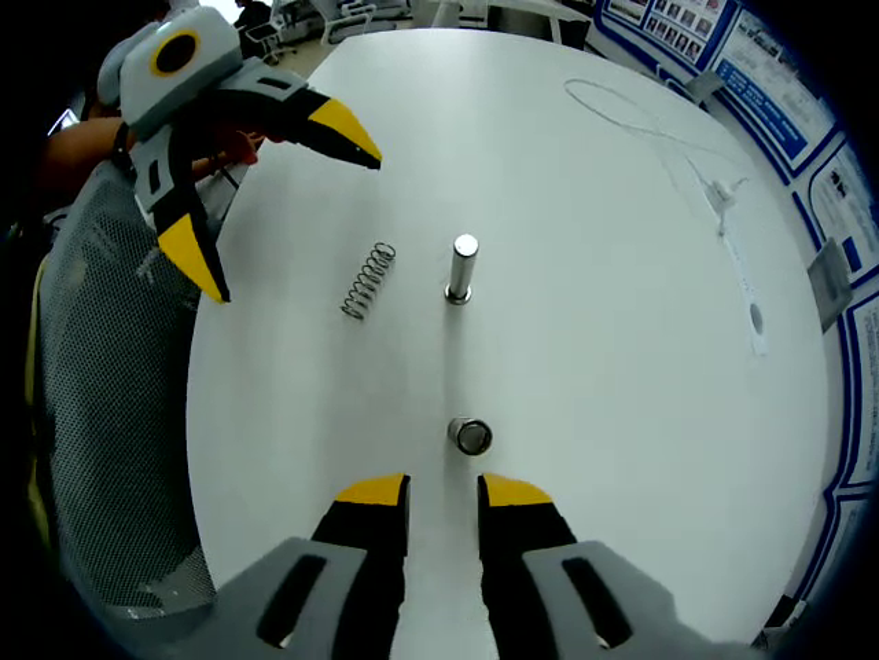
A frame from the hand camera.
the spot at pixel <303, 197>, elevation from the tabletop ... 0.0 in.
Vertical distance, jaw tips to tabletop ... 1.5 in.
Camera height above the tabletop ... 6.9 in.
